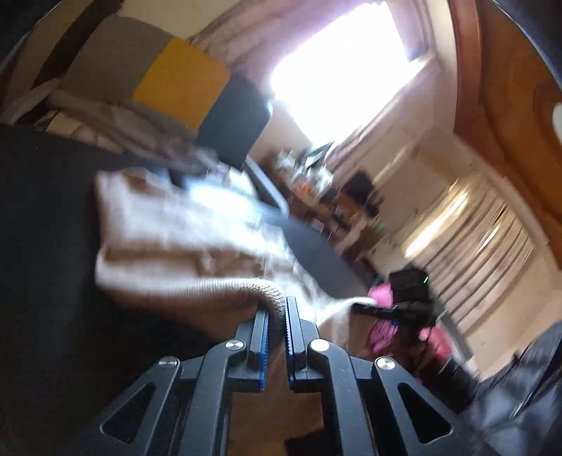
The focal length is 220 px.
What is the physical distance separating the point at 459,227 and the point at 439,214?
351 mm

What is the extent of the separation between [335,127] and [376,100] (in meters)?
0.493

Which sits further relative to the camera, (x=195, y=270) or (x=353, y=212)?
(x=353, y=212)

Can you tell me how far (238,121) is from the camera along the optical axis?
98.4 centimetres

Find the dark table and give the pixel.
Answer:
(42, 210)

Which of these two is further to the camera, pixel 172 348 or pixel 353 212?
pixel 353 212

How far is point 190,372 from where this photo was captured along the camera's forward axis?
0.061m

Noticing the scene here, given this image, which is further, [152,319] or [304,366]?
[152,319]

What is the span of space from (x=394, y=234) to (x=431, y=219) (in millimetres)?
591

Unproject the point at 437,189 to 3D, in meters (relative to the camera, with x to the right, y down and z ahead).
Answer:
(2.191, -0.724, 2.279)

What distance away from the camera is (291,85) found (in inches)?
44.90

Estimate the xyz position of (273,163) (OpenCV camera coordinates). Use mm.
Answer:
(-21, -587, 1525)

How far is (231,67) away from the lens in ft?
2.531

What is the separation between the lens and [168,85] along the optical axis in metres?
0.643

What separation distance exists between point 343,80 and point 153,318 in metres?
1.794

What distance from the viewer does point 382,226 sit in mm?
2653

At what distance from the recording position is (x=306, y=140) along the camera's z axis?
1.599 meters

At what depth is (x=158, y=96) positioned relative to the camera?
2.133ft
